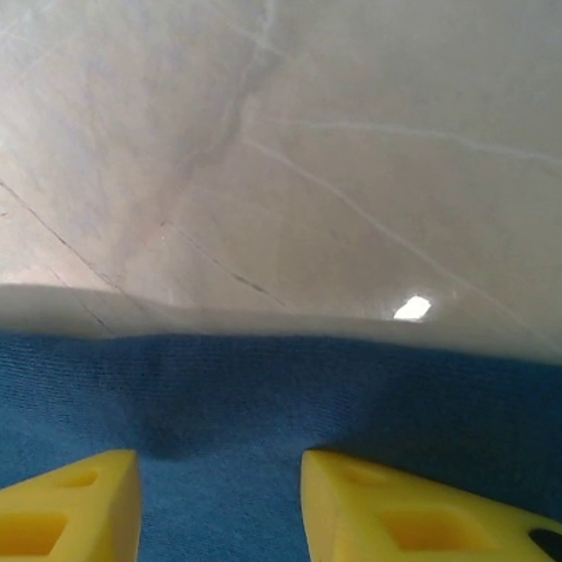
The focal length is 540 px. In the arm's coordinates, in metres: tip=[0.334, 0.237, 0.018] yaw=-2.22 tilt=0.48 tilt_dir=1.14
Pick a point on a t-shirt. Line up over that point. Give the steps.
T-shirt: at (233, 394)
Spot straight below the gripper: (233, 456)
Error right in the image ≈ 0.000 m
Error up in the image ≈ 0.015 m
Image right, in the arm's axes = (cos(yaw), sin(yaw)) = (cos(-2.22), sin(-2.22)) = (-0.605, -0.797)
Image up, in the arm's axes = (-sin(yaw), cos(yaw)) = (0.797, -0.605)
Move = error right × image right + error up × image up = 0.000 × (-0.605, -0.797) + 0.015 × (0.797, -0.605) = (0.012, -0.009) m
Goal = tip + move = (0.334, 0.237) + (0.012, -0.009) = (0.346, 0.228) m
Distance to move = √(0.012² + (-0.009)²) = 0.015 m
Lined up to begin with (within 0.02 m)? 0.015 < 0.02, so yes
